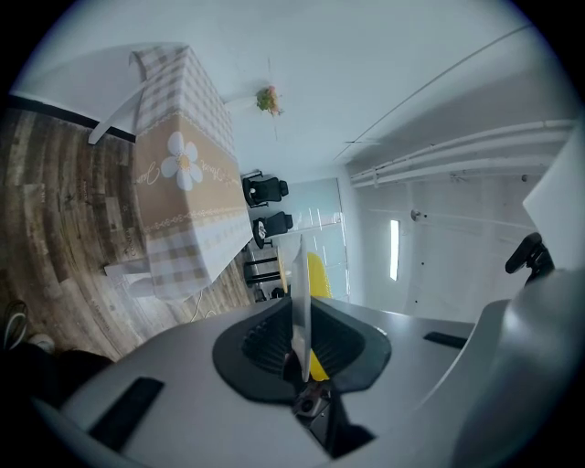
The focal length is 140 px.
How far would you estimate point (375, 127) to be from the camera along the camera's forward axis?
129.3 cm

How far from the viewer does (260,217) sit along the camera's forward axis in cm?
300.8

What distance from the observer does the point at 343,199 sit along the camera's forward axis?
318.9 centimetres

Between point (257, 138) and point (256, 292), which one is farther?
point (256, 292)

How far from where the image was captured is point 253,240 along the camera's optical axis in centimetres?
307.9

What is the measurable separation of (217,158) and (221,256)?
432 mm

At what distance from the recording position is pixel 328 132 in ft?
4.453

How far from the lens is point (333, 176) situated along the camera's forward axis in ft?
10.096

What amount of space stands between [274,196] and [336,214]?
1.521 m

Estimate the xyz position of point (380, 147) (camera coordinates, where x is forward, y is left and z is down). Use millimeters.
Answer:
(2032, -1500, -1479)

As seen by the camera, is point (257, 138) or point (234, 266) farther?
point (234, 266)

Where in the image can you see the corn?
(318, 283)

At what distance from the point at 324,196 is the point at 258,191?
1488 mm

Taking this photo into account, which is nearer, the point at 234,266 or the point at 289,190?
the point at 234,266

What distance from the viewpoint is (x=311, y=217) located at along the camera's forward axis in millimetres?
3178

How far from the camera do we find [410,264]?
2633 mm

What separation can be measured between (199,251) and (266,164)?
2141 mm

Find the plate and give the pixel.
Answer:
(299, 287)

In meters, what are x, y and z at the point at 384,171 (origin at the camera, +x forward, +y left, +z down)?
(1.992, -1.469, -0.989)
